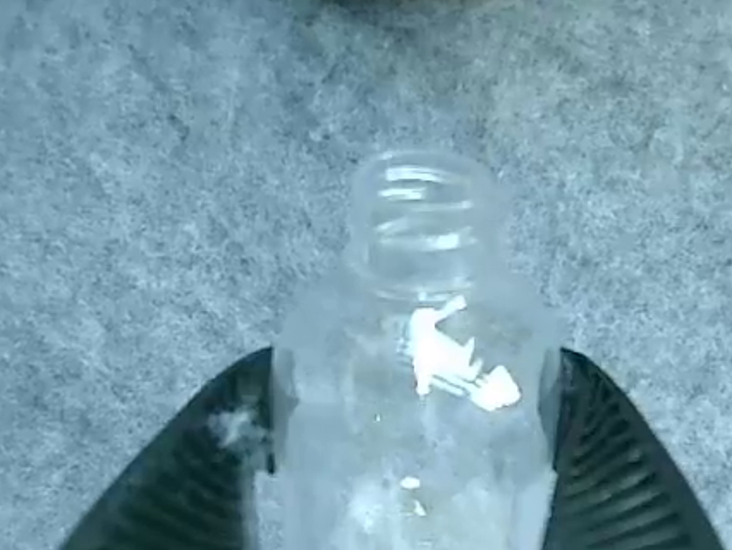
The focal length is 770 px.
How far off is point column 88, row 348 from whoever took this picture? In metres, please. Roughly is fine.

~0.21m

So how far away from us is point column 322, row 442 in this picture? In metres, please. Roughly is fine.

~0.11m

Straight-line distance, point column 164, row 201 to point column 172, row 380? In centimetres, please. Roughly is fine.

~5cm

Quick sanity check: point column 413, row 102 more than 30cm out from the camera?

nope

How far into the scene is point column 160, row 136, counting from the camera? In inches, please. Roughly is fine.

~8in

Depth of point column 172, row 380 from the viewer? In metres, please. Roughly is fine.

~0.21m

